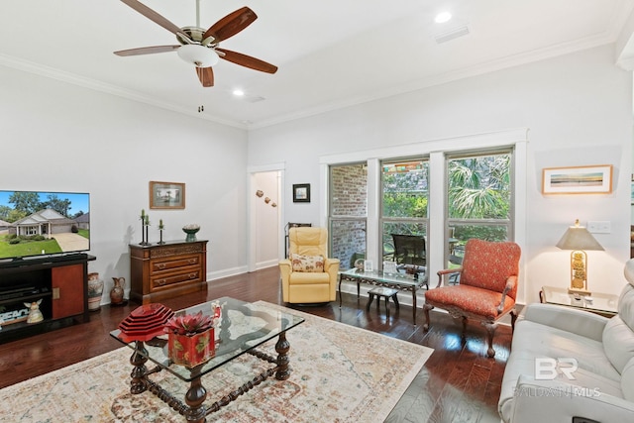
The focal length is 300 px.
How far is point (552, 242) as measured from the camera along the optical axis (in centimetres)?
325

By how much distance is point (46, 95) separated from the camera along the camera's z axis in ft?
12.2

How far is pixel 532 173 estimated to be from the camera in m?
3.34

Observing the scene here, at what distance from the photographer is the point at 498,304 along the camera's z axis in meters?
2.77

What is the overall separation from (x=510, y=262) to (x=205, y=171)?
16.0 ft

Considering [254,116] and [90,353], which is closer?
[90,353]

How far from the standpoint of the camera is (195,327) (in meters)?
1.79

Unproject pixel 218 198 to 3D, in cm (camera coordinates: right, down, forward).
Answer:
(-189, -25, 569)

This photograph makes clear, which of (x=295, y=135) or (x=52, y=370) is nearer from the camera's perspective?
(x=52, y=370)

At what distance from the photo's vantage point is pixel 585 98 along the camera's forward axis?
3.07 m

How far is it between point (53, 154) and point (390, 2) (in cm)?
430

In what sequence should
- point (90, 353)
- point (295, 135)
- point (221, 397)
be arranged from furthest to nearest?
point (295, 135) > point (90, 353) > point (221, 397)

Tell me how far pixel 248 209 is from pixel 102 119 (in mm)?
2836

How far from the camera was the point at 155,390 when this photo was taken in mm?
2000

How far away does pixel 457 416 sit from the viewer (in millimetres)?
1945

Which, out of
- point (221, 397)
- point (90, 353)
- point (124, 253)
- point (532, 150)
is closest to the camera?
point (221, 397)

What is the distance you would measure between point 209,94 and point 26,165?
7.99 ft

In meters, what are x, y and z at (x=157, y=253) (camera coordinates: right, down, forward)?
(-2.34, 0.61, 4.35)

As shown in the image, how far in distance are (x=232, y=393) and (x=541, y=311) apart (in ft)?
7.70

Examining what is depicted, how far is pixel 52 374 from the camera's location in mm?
2377

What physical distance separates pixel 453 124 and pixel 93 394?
4489 millimetres

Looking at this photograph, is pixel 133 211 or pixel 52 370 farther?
pixel 133 211

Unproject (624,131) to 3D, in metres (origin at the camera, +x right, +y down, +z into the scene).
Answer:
(3.00, -0.78, 2.90)
